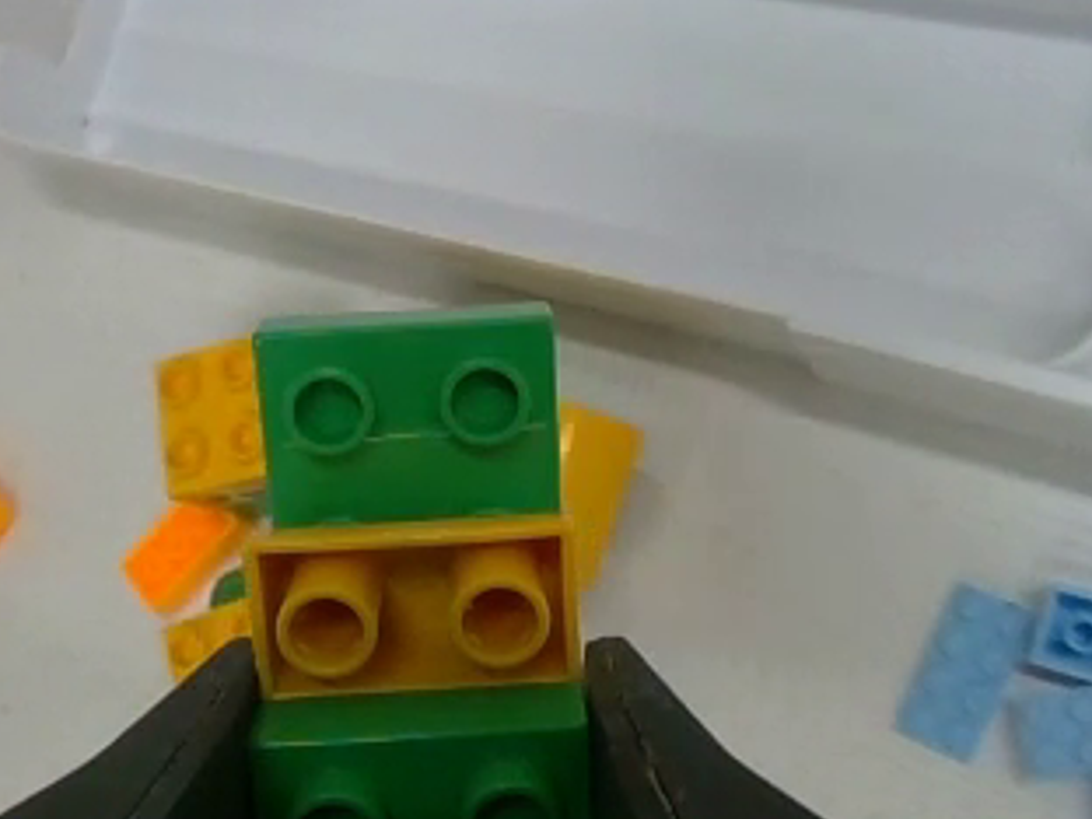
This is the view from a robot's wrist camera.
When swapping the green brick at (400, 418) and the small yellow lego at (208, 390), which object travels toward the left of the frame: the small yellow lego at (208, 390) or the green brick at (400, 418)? the green brick
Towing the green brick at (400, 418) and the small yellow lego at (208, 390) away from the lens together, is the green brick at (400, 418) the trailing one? yes
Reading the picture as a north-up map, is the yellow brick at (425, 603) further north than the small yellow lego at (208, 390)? no
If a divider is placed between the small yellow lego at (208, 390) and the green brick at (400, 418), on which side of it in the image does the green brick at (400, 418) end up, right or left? right
